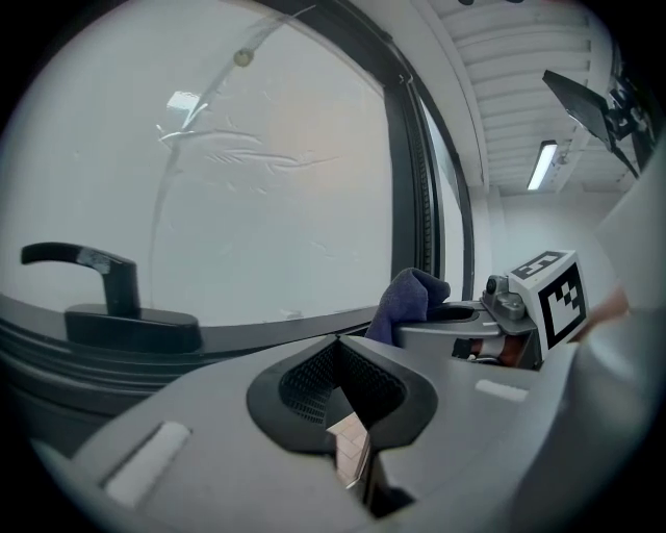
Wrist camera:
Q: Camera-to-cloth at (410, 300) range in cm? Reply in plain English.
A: The camera sees the cloth at (410, 300) at a depth of 14.7 centimetres.
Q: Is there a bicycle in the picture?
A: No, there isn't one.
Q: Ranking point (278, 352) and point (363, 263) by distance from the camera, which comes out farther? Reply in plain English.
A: Of point (278, 352) and point (363, 263), the one farther from the camera is point (363, 263).
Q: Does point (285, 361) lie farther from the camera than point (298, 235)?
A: No
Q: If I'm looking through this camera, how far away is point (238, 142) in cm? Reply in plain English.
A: In this image, the depth of point (238, 142) is roughly 13.6 centimetres.
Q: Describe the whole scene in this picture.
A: A fisheye view looks past a grey gripper with dark textured jaws toward a dark-framed window with a whitish covering on it. To the right, another gripper-like device with a black-and-white marker cube holds a bluish-purple cloth near the window. Behind it is a white room with a ceiling light.
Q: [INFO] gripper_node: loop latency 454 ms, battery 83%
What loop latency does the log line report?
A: 454 ms
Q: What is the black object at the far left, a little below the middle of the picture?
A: It is a black window handle mounted on the frame.
